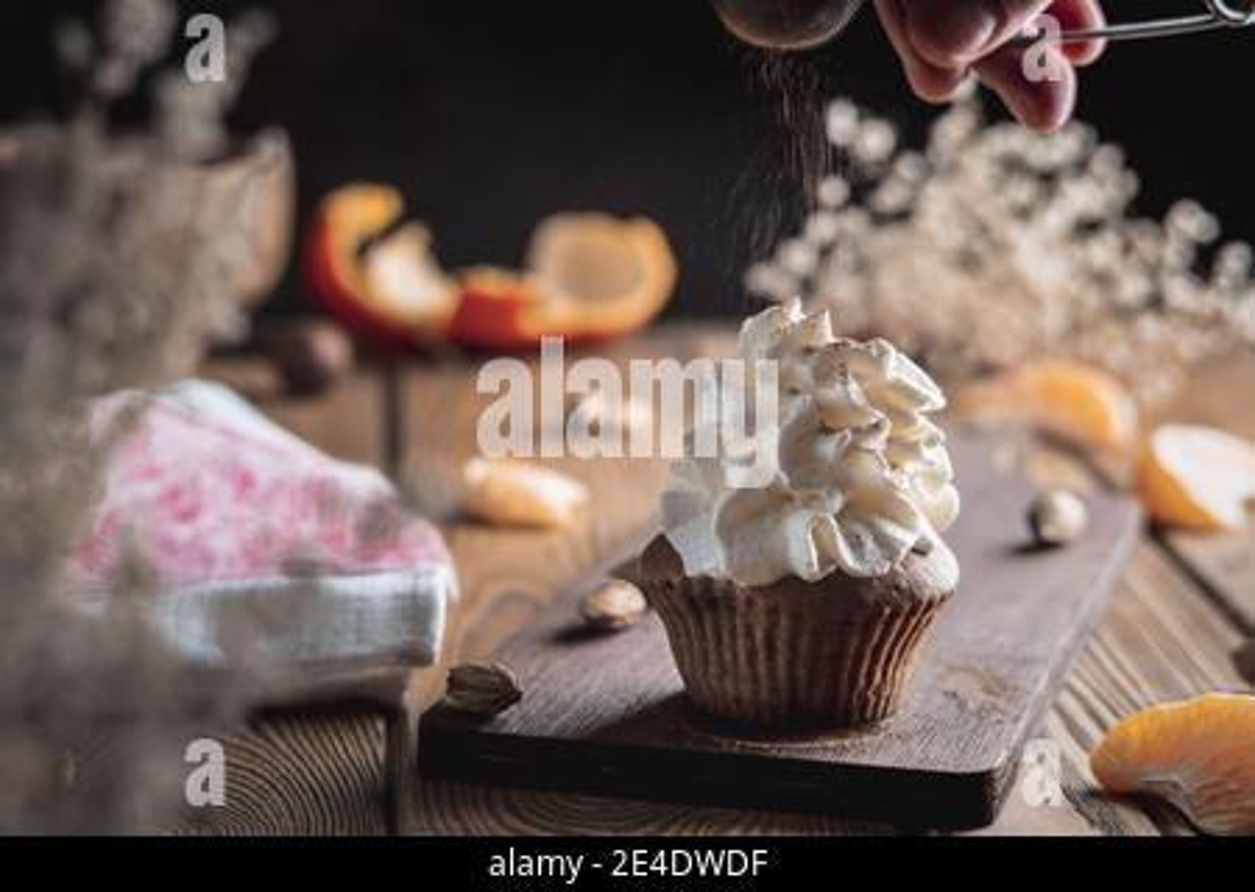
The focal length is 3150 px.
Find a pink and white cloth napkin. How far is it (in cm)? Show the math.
Pixel: (263, 542)
Endpoints: (110, 469), (442, 625)
Size in pixels = √((442 − 110)² + (625 − 469)²) = 367 px
Real size ≈ 8.7 cm
Distance = focal length × real size ÷ size in pixels = 3150 × 8.7 ÷ 367 = 74.7 cm
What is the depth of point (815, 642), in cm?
68.0
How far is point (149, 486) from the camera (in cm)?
76.6
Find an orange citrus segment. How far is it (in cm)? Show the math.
Pixel: (1058, 402)
Endpoints: (963, 388), (1136, 413)
Size in pixels = √((1136 − 963)² + (413 − 388)²) = 175 px
Real size ≈ 5.4 cm
Distance = focal length × real size ÷ size in pixels = 3150 × 5.4 ÷ 175 = 97.2 cm
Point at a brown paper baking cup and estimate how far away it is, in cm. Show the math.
Pixel: (793, 650)
Endpoints: (667, 634), (913, 662)
Size in pixels = √((913 − 667)² + (662 − 634)²) = 248 px
Real size ≈ 5.4 cm
Distance = focal length × real size ÷ size in pixels = 3150 × 5.4 ÷ 248 = 68.6 cm
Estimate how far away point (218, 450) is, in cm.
78.1
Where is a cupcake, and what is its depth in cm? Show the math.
Pixel: (810, 536)
Endpoints: (765, 720), (854, 341)
Size in pixels = √((854 − 765)² + (720 − 341)²) = 389 px
Real size ≈ 8.4 cm
Distance = focal length × real size ÷ size in pixels = 3150 × 8.4 ÷ 389 = 68.0 cm
